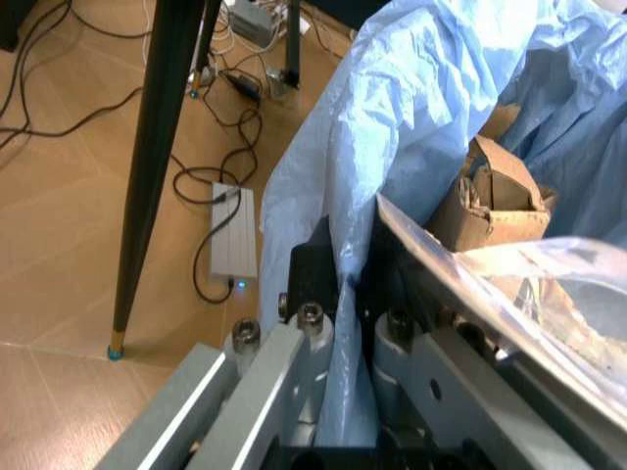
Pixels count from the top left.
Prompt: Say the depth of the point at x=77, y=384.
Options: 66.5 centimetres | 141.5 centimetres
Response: 66.5 centimetres

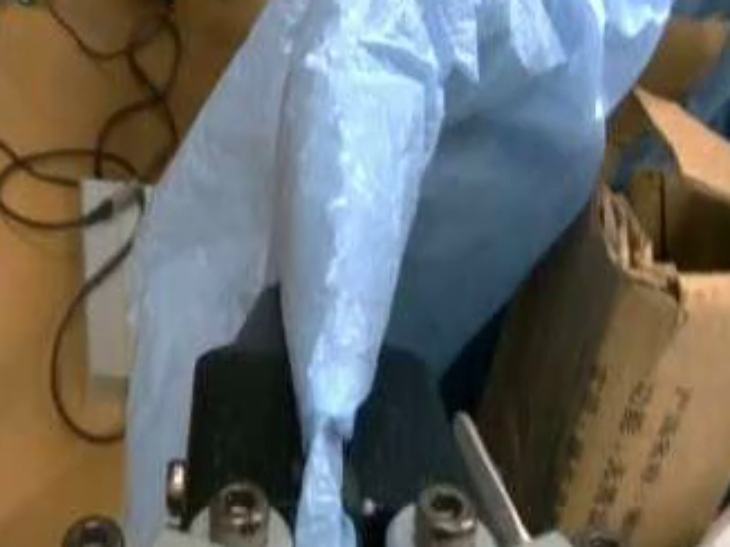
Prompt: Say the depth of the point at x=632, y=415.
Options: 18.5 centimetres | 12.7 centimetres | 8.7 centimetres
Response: 12.7 centimetres

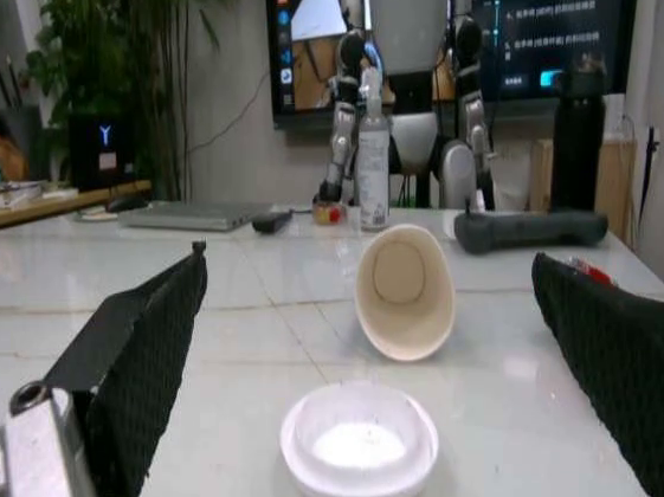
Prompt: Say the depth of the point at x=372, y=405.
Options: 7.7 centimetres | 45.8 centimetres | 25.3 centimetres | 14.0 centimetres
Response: 25.3 centimetres

